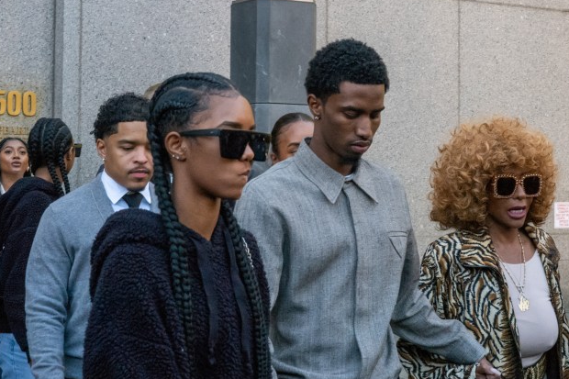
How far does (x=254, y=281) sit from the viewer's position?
109 inches

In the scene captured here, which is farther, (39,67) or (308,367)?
(39,67)

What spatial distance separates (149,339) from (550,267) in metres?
2.60

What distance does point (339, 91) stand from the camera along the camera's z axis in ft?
12.3

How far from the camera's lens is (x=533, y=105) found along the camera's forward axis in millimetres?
13510

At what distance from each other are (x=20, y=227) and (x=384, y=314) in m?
2.48

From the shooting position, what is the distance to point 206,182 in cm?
268

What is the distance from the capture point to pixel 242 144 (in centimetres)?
270

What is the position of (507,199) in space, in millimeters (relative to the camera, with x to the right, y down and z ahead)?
(910, 41, 4687)

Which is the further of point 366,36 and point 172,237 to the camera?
point 366,36

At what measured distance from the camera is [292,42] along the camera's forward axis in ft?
22.4

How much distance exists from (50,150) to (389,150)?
6.89 metres

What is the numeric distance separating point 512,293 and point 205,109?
2.19m

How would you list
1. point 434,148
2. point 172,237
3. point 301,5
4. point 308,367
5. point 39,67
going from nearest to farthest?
point 172,237
point 308,367
point 301,5
point 39,67
point 434,148

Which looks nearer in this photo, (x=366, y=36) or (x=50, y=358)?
(x=50, y=358)

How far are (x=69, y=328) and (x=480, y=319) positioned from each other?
5.17ft

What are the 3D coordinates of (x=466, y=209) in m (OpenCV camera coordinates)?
(0.74, 0.08, 4.70)

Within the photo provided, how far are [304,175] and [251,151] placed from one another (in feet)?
3.59

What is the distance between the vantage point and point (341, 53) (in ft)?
12.6

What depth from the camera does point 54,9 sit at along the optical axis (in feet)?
35.2

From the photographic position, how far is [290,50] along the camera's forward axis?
268 inches

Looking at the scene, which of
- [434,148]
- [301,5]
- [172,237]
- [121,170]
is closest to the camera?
[172,237]

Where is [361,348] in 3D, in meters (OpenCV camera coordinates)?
(0.24, 0.50, 3.65)
